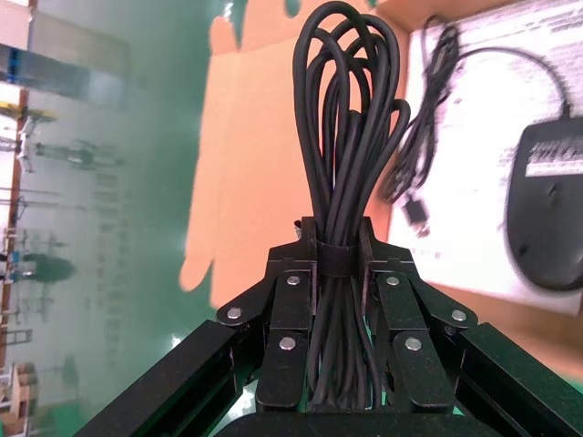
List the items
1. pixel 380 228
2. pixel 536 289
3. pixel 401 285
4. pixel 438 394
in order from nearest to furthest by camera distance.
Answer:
pixel 438 394
pixel 401 285
pixel 536 289
pixel 380 228

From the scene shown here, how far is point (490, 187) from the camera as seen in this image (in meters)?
0.248

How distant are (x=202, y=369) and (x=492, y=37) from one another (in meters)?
0.269

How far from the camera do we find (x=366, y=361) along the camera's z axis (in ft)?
0.488

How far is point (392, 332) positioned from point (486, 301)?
0.184m

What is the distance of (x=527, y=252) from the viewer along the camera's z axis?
217 mm

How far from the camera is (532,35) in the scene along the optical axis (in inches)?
9.19

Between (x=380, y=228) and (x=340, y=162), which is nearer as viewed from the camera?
(x=340, y=162)

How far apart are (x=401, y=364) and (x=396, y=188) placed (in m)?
0.230

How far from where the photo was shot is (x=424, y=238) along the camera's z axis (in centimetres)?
28.2

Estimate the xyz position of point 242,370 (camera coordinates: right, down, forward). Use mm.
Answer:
(-13, 40, 106)

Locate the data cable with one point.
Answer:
[346, 137]

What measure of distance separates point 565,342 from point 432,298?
0.159 meters

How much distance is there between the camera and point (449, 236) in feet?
0.879

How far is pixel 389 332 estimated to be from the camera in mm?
97

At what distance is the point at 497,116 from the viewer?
0.247 metres

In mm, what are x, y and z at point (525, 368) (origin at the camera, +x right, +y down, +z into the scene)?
(54, 35, 87)

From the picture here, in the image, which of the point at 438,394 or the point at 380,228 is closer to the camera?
the point at 438,394
